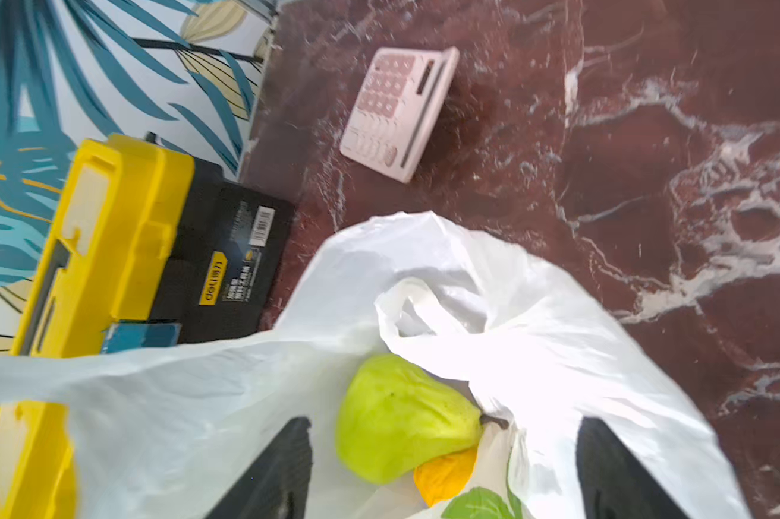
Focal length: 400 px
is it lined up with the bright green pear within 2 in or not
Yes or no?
No.
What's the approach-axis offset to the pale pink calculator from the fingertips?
13 in ahead.
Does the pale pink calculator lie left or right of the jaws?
Looks like left.
